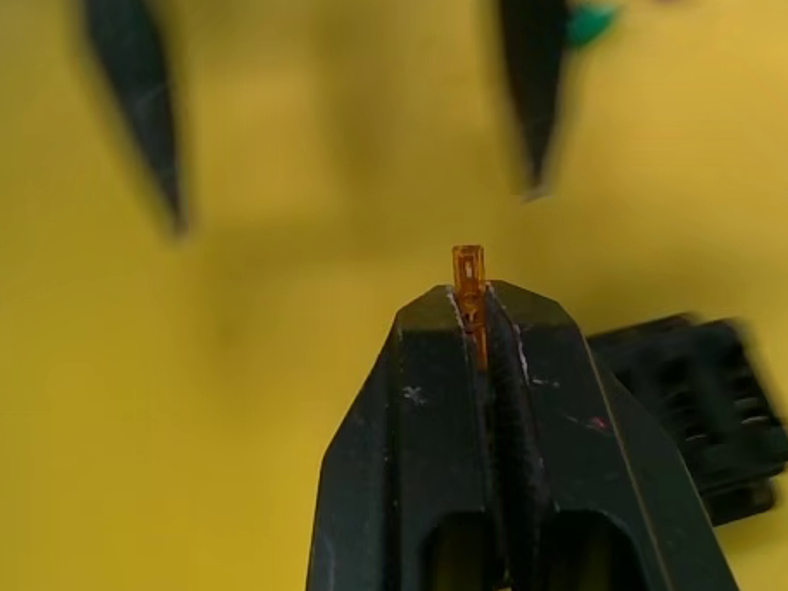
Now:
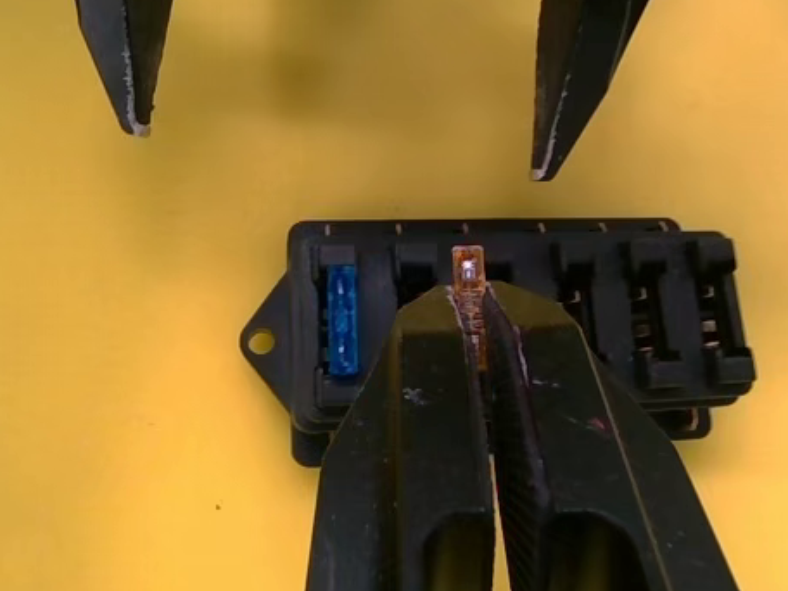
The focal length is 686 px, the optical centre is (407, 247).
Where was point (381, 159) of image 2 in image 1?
hidden
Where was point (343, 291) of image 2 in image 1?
hidden
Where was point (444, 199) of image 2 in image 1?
hidden
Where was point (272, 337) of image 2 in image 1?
hidden
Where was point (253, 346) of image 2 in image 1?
hidden
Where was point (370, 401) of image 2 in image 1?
on the gripper
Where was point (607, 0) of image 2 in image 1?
moved
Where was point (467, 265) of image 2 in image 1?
on the gripper
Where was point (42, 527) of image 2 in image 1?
out of view
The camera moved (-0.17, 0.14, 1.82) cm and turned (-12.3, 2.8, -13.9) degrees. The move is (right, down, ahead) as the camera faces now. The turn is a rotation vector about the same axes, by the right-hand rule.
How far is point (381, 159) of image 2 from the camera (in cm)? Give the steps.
In image 1: hidden, so can't triangulate
Depth ≈ 16.1 cm
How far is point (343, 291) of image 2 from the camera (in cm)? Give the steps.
In image 1: hidden, so can't triangulate
Depth ≈ 12.4 cm
